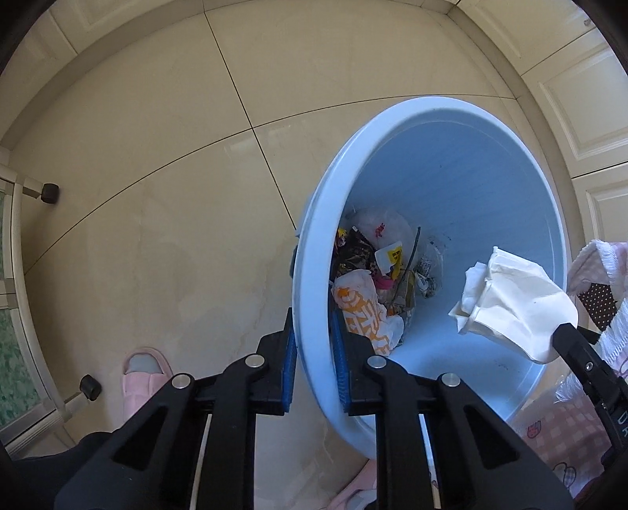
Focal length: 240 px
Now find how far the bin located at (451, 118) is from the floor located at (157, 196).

Somewhere around 37.8 cm.

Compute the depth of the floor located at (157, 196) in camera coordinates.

Close to 30.9 cm.

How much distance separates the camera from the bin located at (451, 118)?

Looks like 9.9 cm.

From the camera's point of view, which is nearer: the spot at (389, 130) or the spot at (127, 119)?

The nearer one is the spot at (389, 130).

